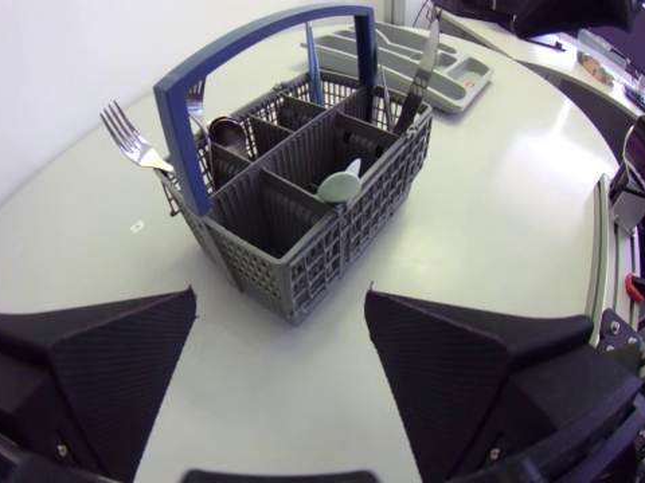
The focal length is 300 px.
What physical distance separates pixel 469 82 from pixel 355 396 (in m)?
0.635

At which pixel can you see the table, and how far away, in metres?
(36, 242), 0.317 metres

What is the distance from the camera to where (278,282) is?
0.183 meters

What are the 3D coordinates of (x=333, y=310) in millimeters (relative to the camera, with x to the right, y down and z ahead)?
(11, 63, 275)

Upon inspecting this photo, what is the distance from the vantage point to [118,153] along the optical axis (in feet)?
1.407

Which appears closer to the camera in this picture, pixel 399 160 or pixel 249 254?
pixel 249 254

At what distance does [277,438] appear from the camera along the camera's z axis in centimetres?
20.7

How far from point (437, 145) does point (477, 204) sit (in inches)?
4.68

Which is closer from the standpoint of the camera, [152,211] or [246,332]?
[246,332]

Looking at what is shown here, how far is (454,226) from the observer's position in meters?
0.328

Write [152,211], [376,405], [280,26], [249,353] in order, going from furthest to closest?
1. [152,211]
2. [249,353]
3. [376,405]
4. [280,26]

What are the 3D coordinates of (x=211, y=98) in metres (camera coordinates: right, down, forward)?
(-0.211, -0.280, 0.519)

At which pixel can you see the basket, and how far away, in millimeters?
[305, 269], 188 millimeters

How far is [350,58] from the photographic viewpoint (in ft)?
1.639

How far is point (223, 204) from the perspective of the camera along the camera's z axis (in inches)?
8.08

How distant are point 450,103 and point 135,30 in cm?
65.7

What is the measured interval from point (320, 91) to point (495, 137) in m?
0.315

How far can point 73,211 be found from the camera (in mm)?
353

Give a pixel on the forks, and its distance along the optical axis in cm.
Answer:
(131, 134), 19.7 cm

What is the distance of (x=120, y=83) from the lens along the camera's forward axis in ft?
1.631
